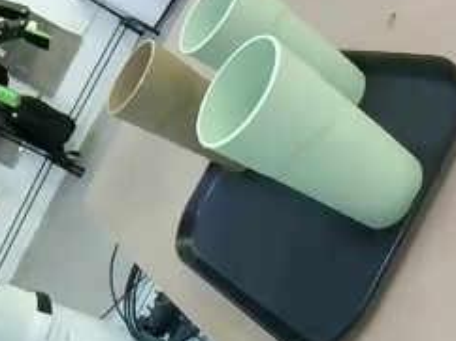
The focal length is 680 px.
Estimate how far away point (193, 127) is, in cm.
66.6
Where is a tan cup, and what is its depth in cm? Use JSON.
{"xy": [159, 91], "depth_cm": 62.9}
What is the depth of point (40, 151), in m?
4.16
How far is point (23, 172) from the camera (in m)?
4.33
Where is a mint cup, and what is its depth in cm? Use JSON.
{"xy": [272, 117], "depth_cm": 41.9}
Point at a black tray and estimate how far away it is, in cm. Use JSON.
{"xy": [293, 260], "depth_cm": 59.6}
